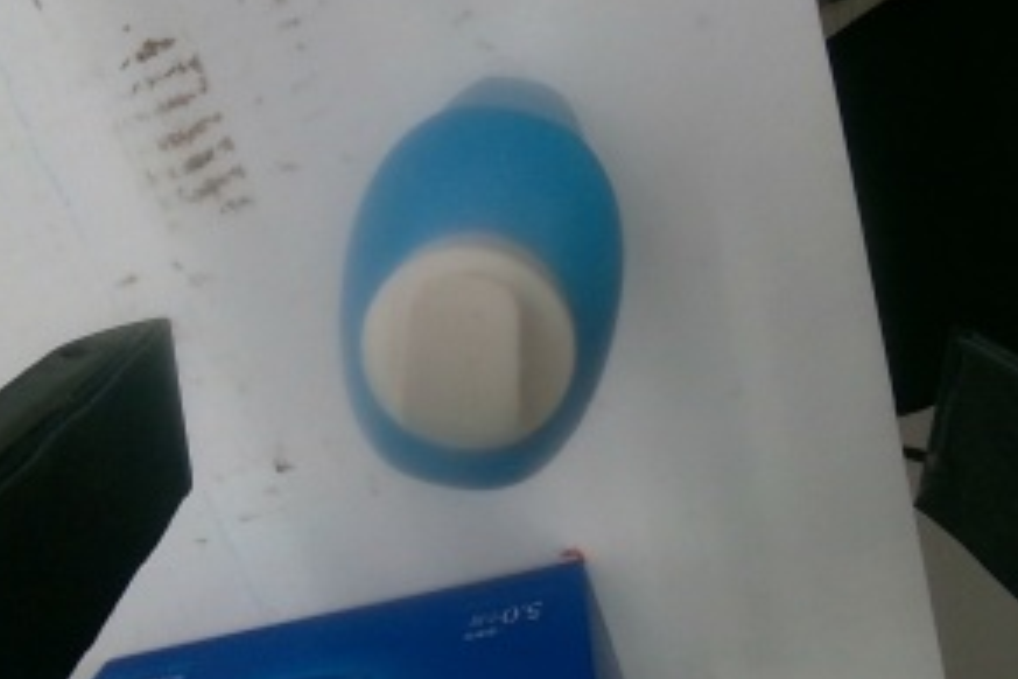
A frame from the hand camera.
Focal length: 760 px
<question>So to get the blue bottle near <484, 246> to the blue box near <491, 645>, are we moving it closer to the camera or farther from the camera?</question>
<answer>Farther.</answer>
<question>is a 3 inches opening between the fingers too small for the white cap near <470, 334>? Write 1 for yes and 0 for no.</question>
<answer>0</answer>
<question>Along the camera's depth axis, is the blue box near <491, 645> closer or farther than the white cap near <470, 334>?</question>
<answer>Farther.</answer>
